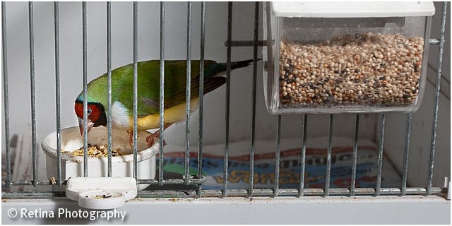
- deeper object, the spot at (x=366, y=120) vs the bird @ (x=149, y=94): The spot at (x=366, y=120)
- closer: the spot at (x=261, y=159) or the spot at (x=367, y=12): The spot at (x=367, y=12)
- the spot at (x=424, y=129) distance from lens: 0.817 meters
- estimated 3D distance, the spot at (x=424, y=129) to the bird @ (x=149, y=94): 0.214 meters
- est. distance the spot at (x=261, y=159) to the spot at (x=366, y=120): 0.095 meters
